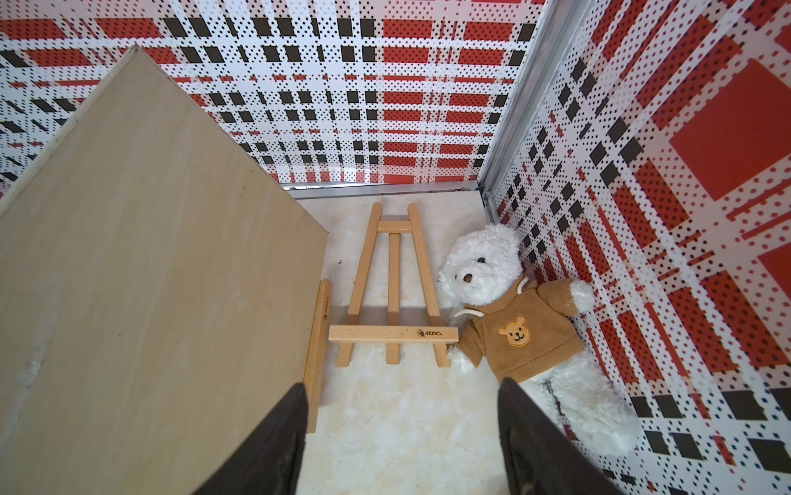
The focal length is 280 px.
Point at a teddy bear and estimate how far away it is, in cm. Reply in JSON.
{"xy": [520, 332], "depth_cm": 38.3}
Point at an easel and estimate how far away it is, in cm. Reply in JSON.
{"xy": [391, 334], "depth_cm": 40.9}
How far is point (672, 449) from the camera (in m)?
0.276
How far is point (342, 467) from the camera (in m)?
0.372
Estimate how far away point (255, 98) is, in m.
0.465
